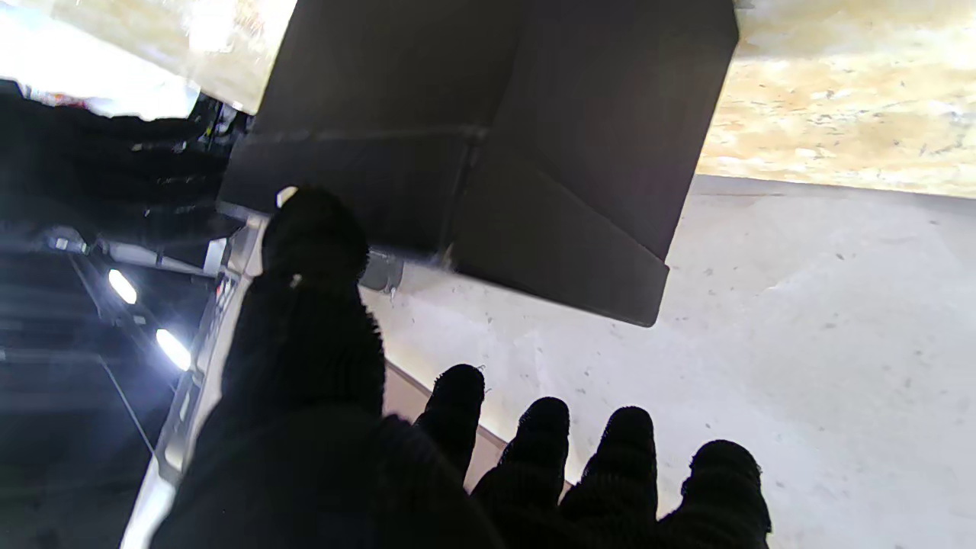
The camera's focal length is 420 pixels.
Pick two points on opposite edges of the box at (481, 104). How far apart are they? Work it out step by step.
True size ≈ 18.1 cm
Opposite edges: (281, 47), (695, 166)
Apparent size = √((695 − 281)² + (166 − 47)²) = 431 px
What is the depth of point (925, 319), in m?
0.275
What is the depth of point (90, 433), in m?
3.029
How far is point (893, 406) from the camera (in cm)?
27.2
